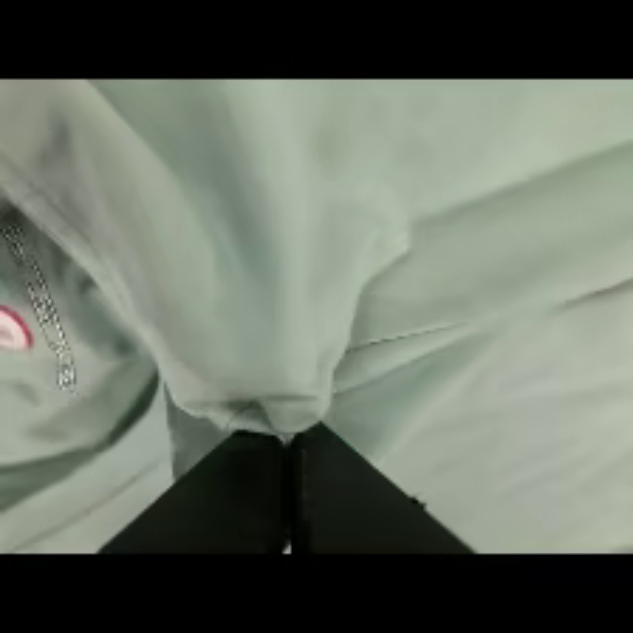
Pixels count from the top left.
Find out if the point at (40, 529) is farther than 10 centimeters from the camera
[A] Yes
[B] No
A
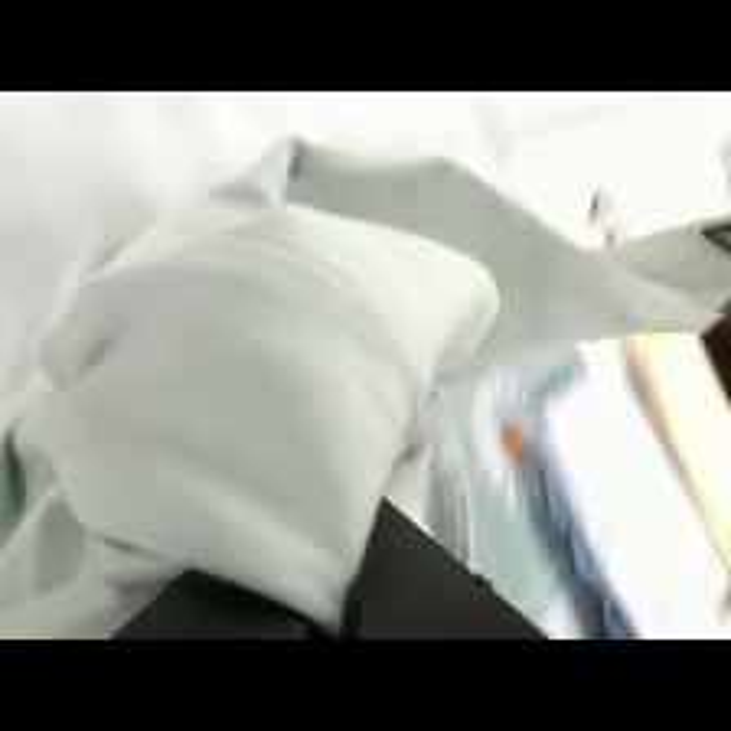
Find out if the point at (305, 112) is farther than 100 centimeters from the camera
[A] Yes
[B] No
B
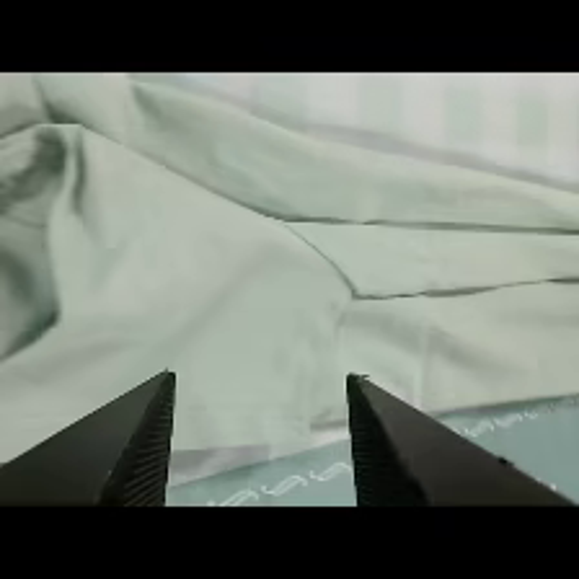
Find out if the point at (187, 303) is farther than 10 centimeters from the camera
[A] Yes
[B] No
A
